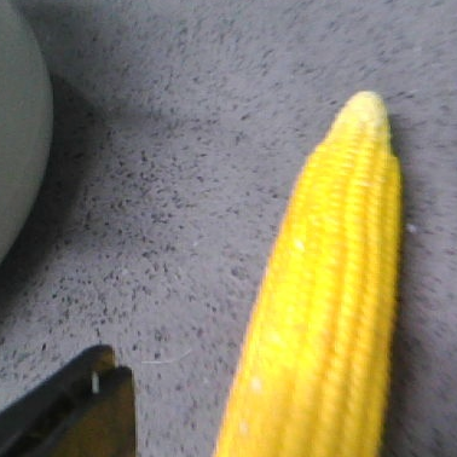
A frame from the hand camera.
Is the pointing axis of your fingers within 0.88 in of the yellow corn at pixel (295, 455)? No.
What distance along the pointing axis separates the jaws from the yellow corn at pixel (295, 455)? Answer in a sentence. The remaining forward travel before the fingers are even with the yellow corn at pixel (295, 455) is 42 mm.
